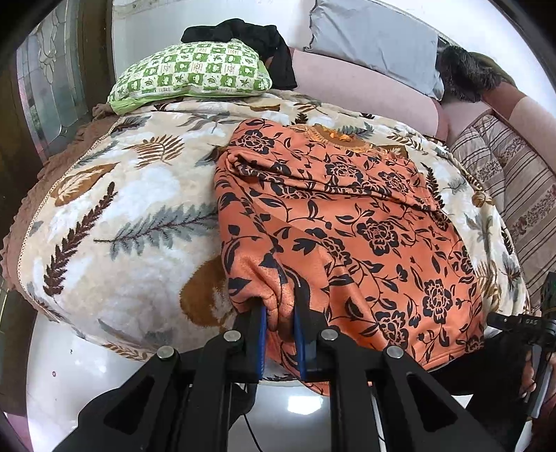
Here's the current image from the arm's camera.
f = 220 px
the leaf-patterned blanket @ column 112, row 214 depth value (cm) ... 25.2
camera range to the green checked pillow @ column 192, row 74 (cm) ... 46.1
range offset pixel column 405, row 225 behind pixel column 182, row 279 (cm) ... 10.5
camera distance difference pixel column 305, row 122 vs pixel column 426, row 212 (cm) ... 16.3
